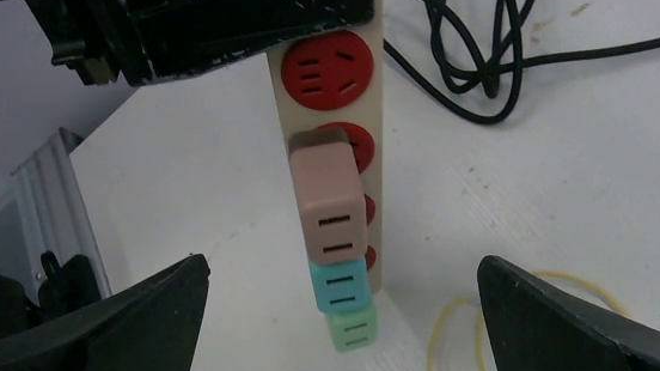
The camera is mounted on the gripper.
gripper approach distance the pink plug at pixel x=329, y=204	35 millimeters
